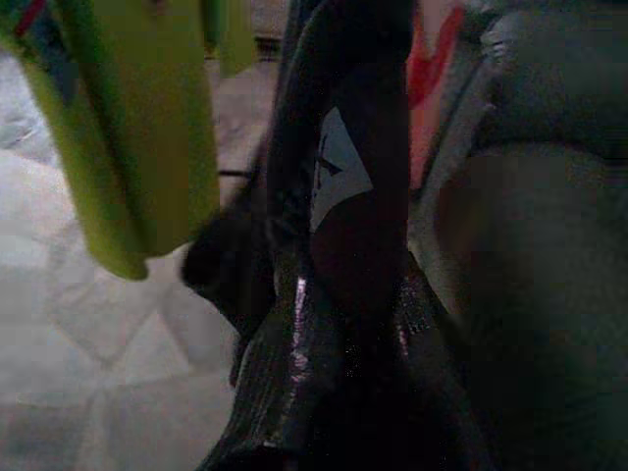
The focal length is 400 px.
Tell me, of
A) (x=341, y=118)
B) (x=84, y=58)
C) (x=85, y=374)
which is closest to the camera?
(x=341, y=118)

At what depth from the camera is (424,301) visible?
0.214 feet

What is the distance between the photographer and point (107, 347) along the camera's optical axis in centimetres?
74.2

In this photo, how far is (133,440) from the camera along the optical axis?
654mm

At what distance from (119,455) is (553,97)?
88.3 cm

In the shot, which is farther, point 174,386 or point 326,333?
point 174,386

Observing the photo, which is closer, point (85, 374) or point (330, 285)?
point (330, 285)

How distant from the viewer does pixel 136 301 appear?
0.809 meters

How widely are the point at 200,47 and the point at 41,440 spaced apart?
64.8cm

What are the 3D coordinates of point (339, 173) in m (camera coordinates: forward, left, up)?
(0.075, -0.005, 0.011)

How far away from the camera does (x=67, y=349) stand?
0.727m

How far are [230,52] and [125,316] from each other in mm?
545

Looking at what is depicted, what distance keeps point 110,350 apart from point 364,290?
0.806 m

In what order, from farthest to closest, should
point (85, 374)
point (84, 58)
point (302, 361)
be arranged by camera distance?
1. point (85, 374)
2. point (84, 58)
3. point (302, 361)

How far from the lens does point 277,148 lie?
0.091 meters

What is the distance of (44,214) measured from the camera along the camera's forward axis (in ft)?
2.949

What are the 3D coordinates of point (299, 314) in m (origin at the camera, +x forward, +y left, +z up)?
(0.062, 0.002, -0.013)

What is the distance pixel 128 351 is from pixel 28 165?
0.576 meters

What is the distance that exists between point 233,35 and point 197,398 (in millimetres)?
600

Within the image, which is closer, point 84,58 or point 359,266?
point 359,266

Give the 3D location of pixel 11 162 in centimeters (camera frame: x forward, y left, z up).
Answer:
(97.2, 74.5, 16.9)

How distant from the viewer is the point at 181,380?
72.7 cm

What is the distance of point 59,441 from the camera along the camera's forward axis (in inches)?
25.06
